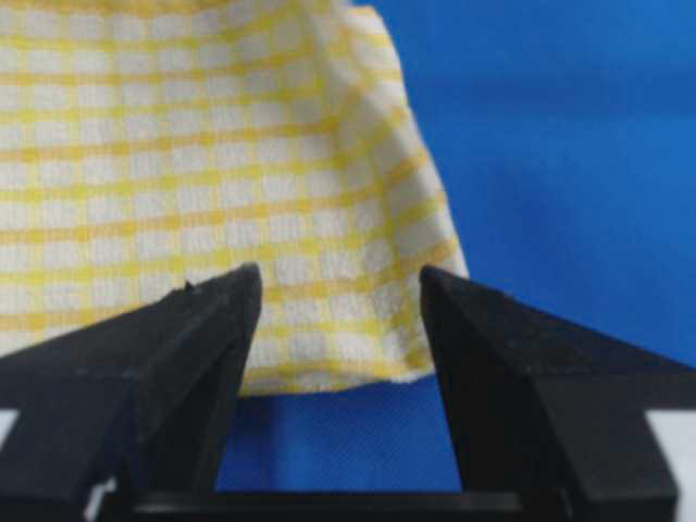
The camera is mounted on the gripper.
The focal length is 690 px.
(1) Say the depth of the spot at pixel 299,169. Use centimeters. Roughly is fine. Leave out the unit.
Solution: 23
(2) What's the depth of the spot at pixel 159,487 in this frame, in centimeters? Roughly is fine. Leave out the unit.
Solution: 9
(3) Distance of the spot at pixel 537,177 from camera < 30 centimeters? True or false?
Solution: True
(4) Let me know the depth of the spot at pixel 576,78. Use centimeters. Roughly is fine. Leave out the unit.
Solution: 25
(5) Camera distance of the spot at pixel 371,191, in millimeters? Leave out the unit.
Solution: 220
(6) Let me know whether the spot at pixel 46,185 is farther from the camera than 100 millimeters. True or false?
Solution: True
